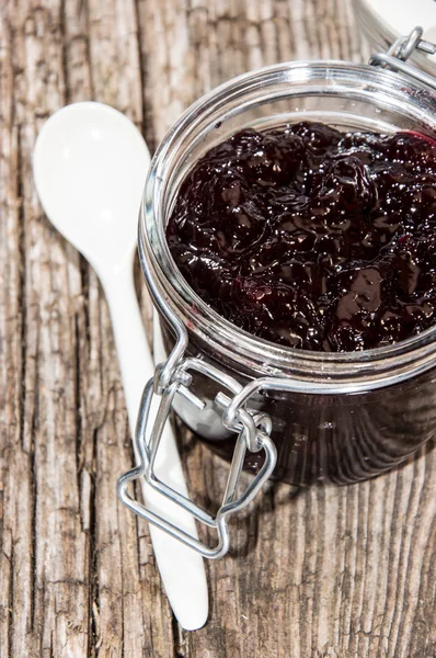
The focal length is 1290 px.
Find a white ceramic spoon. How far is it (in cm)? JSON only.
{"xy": [107, 238], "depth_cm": 34.1}
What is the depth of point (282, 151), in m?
0.291
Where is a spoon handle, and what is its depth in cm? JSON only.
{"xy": [171, 471], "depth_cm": 31.4}
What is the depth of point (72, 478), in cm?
32.6
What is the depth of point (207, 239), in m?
0.283
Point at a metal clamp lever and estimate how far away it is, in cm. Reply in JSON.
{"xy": [149, 453], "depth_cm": 27.6}
